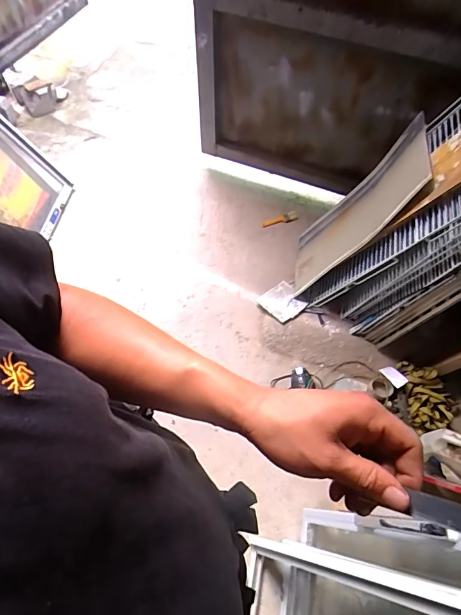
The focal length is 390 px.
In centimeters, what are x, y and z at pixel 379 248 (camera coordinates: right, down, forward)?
(48.5, -19.1, 126.5)

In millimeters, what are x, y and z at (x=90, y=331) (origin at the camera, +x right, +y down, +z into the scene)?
(-126, 22, 353)

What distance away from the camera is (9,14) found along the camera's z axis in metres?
1.868

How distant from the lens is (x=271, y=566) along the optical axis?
3.869 feet

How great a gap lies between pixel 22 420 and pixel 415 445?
25.7 cm

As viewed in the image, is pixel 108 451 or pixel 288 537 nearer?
pixel 108 451

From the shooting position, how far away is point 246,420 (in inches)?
11.68

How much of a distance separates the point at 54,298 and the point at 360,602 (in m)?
1.266

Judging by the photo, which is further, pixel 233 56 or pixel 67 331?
pixel 233 56

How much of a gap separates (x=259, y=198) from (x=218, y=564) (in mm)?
1676

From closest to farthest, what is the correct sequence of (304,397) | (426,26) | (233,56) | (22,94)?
(304,397), (426,26), (233,56), (22,94)

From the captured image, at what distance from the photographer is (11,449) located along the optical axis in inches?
6.73

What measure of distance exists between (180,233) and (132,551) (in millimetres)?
1610

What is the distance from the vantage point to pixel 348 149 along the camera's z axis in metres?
1.584

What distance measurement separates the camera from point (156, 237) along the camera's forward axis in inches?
71.52

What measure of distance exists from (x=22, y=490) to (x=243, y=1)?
57.60 inches

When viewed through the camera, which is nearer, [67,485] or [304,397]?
[67,485]

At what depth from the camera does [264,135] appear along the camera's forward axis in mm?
1685

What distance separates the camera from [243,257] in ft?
5.403

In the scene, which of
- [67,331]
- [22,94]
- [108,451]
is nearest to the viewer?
[108,451]

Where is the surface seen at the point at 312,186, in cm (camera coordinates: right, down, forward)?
(37.0, -54.7, 176.0)

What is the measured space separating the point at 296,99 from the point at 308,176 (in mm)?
327

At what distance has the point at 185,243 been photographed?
171.7cm
